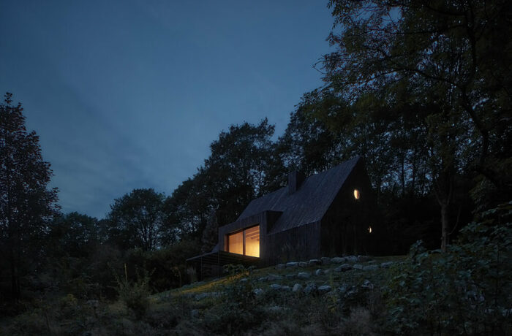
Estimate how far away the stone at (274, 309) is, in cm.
530.9
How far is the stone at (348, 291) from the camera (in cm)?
525.2
